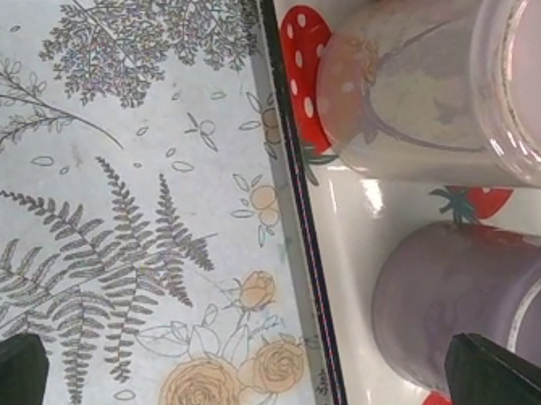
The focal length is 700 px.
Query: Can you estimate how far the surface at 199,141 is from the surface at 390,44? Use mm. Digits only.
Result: 93
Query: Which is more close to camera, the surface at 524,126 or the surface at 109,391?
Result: surface at 524,126
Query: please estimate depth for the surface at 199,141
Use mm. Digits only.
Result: 313
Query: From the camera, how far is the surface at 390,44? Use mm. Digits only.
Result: 278
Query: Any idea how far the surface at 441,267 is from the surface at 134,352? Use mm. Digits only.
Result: 143
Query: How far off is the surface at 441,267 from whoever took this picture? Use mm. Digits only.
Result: 312
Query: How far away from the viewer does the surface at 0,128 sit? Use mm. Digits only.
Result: 281
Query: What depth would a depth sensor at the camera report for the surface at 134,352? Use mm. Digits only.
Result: 307
